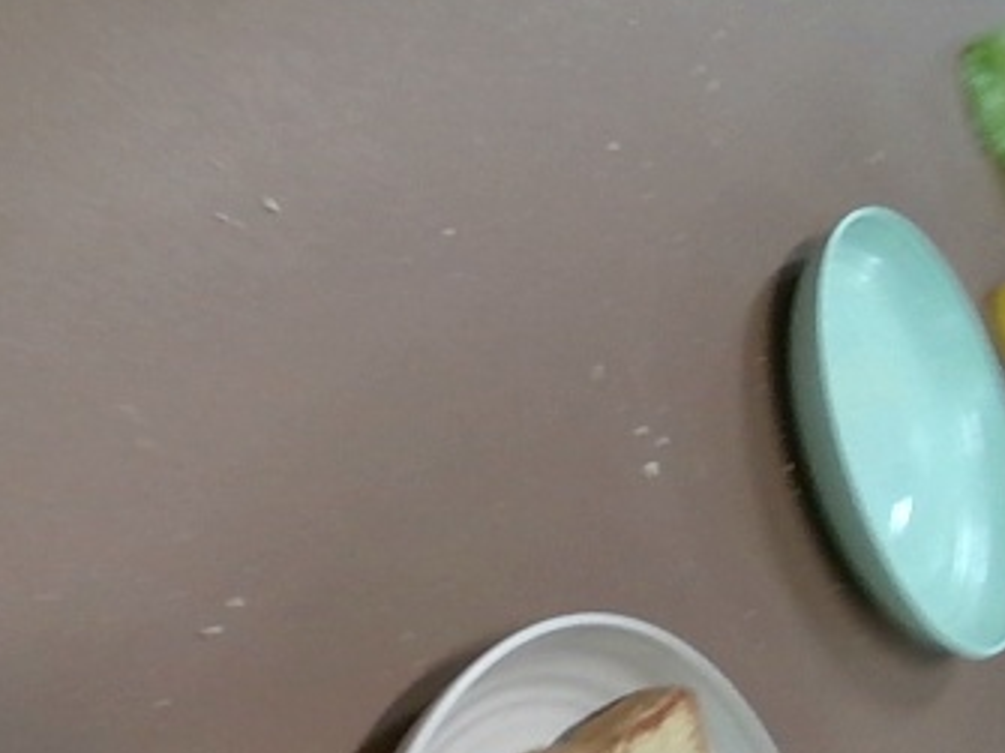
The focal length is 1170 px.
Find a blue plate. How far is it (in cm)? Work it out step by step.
Pixel: (904, 409)
Edge pixels: (848, 218), (972, 654)
Span in pixels = sqrt((972 - 848)^2 + (654 - 218)^2) = 453 px
Actual span ≈ 19.7 cm
Distance = focal length * actual span / span in pixels = 1170 * 19.7 / 453 = 50.9 cm
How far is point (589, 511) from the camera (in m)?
0.374
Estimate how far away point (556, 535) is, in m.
0.360
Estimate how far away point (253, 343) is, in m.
0.299
